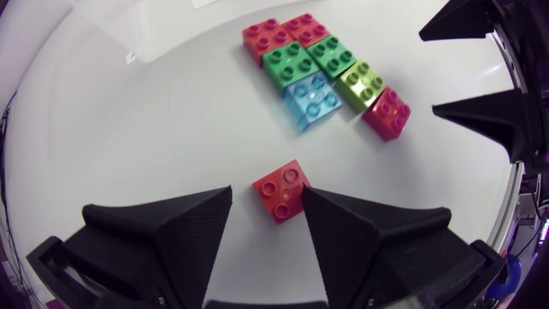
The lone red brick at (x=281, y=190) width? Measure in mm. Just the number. 32
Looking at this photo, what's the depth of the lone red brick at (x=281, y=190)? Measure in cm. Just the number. 11.7
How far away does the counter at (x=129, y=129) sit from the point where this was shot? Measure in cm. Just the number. 14.3
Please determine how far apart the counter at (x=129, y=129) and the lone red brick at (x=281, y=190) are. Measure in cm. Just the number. 14.2
